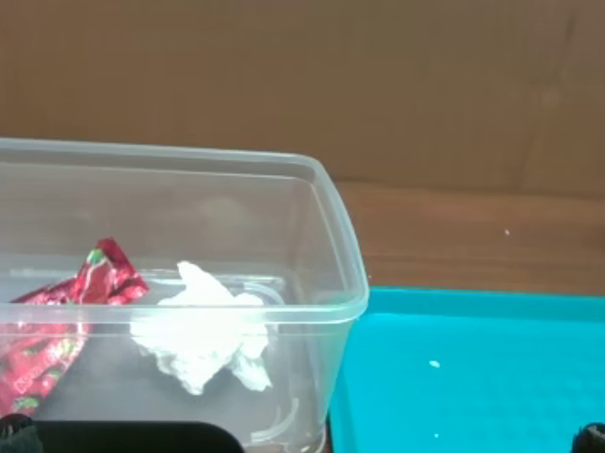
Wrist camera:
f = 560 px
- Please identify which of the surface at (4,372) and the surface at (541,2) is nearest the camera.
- The surface at (4,372).
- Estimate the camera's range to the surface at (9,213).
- ~385 mm.
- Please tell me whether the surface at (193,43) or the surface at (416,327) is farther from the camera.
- The surface at (193,43).
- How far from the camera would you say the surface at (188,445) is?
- ~258 mm.
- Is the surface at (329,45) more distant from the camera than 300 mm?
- Yep.
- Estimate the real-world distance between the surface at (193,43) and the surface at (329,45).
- ~134 mm.
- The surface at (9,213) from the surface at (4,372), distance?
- ~189 mm.
